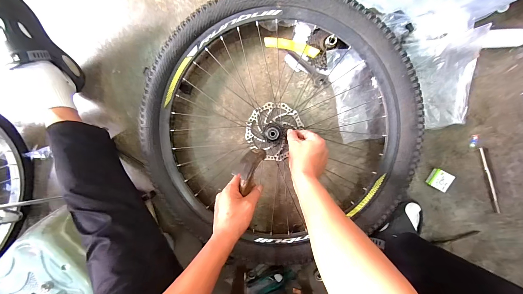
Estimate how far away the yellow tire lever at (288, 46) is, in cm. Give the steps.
Opposite edges: (263, 39), (319, 53)
Real span ≈ 13.1 cm
Span in the image = √((319 − 263)² + (53 − 39)²) = 58 px
Focal length ≈ 220 px
Distance = focal length × real span / span in the image = 220 × 13.1 / 58 = 49.7 cm
